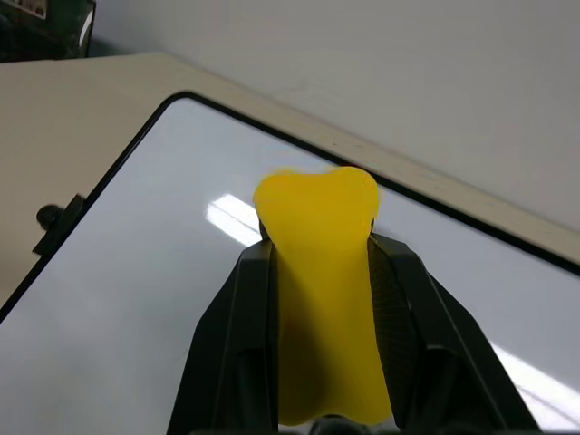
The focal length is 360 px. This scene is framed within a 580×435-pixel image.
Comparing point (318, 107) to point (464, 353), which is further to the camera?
point (318, 107)

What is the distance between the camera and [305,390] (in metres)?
0.088

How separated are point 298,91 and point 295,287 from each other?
511mm

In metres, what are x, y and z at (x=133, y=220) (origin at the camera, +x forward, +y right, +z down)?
(0.159, -0.068, 0.002)

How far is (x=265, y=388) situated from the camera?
6.3cm

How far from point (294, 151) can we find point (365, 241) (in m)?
0.067

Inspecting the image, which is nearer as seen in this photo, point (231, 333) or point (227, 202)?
point (231, 333)

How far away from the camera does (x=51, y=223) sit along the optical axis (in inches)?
6.36

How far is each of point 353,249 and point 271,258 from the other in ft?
0.080

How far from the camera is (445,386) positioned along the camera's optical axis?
6.3 cm

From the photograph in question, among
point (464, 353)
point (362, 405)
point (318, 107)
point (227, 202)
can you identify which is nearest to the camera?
point (464, 353)

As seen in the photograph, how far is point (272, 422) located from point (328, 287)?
0.119 ft

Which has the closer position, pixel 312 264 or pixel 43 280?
pixel 312 264

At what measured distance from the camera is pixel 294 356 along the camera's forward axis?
0.090 meters

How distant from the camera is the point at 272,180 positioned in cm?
10.4

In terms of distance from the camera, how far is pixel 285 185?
0.340ft

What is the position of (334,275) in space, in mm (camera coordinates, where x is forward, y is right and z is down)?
(94, 13, 15)

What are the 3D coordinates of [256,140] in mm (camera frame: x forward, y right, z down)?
(158, -13, -34)

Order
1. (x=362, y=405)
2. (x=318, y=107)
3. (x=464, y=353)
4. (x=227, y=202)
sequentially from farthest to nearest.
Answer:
(x=318, y=107) > (x=227, y=202) > (x=362, y=405) > (x=464, y=353)

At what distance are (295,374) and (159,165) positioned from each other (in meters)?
0.117

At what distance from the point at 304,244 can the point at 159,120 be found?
0.116m

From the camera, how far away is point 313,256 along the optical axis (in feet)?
0.313

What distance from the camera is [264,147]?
15.7 cm
